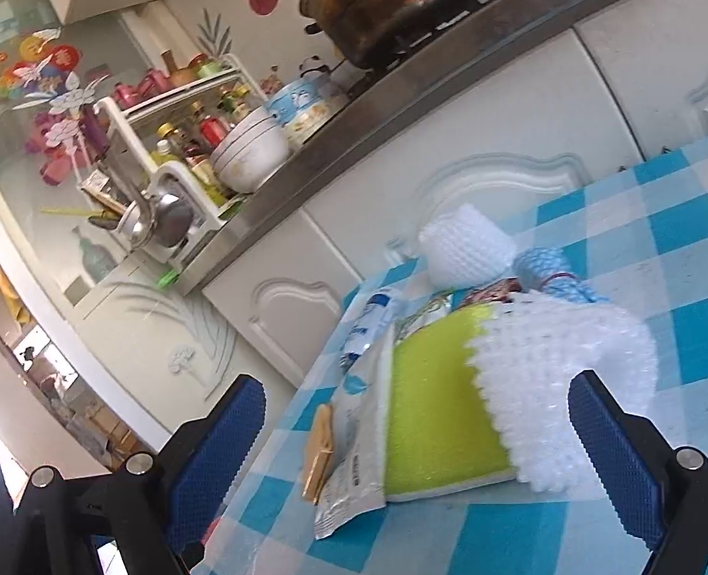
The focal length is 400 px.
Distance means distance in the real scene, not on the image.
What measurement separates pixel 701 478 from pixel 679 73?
381 millimetres

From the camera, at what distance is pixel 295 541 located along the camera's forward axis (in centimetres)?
24.9

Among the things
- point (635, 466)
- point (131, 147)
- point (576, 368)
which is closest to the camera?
point (635, 466)

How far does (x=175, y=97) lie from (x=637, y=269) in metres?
0.872

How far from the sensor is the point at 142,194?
2.183 ft

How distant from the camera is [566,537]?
0.132 metres

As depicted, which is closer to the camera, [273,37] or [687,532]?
[687,532]

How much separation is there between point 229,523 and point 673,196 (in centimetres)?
48.5

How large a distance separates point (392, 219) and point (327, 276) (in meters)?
0.166

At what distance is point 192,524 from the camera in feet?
0.238

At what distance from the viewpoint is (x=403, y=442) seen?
8.75 inches

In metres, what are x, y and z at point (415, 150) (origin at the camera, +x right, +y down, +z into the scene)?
(0.066, -0.153, 0.426)

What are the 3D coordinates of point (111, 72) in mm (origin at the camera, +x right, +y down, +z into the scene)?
(-730, -586, 871)

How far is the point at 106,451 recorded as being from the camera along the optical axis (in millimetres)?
2146

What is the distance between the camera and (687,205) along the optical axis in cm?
21.9

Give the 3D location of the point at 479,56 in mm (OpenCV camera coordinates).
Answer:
(108, -213, 309)

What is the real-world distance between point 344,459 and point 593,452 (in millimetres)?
186

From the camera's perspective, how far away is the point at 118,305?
0.783 m

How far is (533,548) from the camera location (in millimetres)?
140

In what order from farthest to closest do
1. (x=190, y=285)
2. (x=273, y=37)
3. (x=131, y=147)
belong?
(x=273, y=37)
(x=190, y=285)
(x=131, y=147)

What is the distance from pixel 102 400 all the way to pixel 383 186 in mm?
684

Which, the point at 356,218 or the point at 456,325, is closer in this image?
the point at 456,325

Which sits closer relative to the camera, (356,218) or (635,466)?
(635,466)
